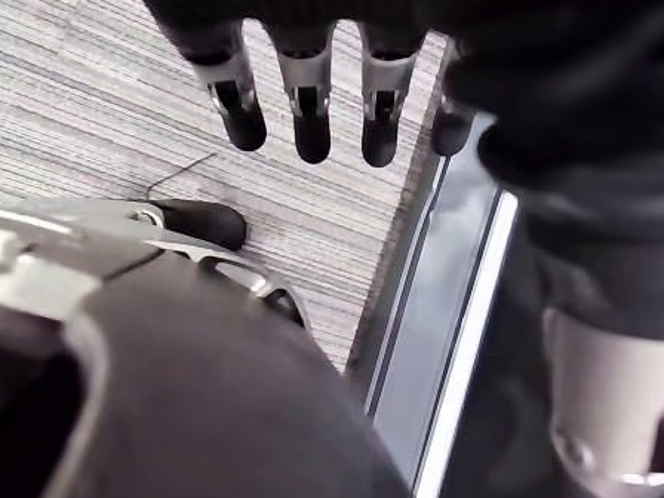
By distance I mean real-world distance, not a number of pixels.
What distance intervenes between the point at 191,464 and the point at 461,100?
0.07m

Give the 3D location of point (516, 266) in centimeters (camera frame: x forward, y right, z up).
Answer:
(49.7, 21.0, -1.9)

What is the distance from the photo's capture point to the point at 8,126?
20.24 inches

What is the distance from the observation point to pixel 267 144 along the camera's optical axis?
1.879 ft

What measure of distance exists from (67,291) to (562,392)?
0.374ft

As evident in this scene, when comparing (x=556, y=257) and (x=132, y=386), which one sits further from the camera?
(x=132, y=386)

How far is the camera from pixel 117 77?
539 mm

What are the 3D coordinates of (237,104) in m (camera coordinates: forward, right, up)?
(0.153, -0.031, 0.048)

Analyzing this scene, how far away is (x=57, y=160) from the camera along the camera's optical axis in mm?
523

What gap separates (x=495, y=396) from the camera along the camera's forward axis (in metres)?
0.49

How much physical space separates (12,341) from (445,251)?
0.44 metres

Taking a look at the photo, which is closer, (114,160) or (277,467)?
(277,467)

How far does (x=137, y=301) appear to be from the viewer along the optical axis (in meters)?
0.12

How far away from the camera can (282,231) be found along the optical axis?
573 millimetres

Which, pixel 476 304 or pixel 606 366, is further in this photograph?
pixel 476 304

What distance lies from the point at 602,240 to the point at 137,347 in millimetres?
90

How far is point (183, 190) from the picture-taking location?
0.55 metres

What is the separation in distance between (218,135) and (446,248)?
306 mm

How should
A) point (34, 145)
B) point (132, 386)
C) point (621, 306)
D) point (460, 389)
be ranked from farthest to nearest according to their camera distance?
point (34, 145), point (460, 389), point (132, 386), point (621, 306)

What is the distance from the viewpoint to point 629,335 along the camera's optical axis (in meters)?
0.06

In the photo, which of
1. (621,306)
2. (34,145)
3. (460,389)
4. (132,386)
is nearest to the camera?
(621,306)

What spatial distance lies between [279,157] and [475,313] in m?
0.30

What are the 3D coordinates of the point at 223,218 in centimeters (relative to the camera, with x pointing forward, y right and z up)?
(53.6, -12.6, 3.5)
